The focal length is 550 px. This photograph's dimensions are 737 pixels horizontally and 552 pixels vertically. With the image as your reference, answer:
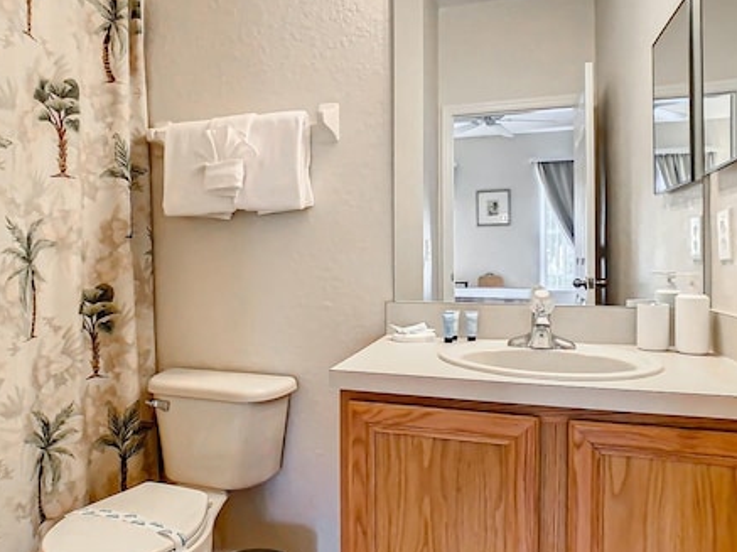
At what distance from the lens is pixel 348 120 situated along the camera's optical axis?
1749mm

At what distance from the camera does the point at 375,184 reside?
1.74 metres

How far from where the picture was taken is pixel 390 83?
1714 mm

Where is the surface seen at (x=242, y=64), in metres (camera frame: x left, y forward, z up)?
(0.43, 1.83, 0.72)

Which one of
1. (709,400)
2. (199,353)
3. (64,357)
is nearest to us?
(709,400)

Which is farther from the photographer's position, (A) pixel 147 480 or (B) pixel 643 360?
(A) pixel 147 480

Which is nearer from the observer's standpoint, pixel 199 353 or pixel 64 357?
pixel 64 357

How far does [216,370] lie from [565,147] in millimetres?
1323

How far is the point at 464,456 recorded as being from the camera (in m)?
1.17

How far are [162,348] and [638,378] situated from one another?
59.0 inches

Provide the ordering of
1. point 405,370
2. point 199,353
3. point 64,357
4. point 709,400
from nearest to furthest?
point 709,400 → point 405,370 → point 64,357 → point 199,353

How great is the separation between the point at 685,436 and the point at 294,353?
44.1 inches

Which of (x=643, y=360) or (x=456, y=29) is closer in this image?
(x=643, y=360)

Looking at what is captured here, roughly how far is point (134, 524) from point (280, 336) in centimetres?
71

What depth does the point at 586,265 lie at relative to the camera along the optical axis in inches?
65.5

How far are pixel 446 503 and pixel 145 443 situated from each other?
1.20 m

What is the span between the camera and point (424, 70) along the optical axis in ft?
5.58

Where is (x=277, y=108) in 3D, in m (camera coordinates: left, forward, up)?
(0.31, 1.80, 0.56)

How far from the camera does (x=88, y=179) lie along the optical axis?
1.68 meters

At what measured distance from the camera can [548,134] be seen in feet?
5.43

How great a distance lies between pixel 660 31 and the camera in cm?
157

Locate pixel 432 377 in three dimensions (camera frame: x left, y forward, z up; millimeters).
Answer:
(-130, 1187, -213)

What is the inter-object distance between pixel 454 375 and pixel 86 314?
46.7 inches
